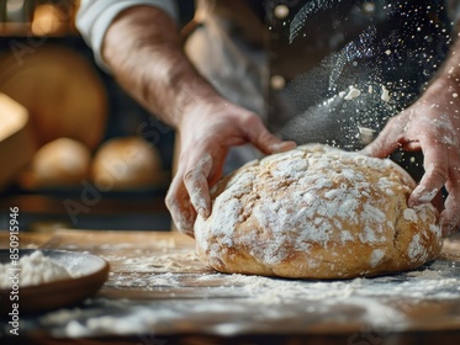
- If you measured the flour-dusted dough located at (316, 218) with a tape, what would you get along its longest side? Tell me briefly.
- It comes to about 10.6 inches.
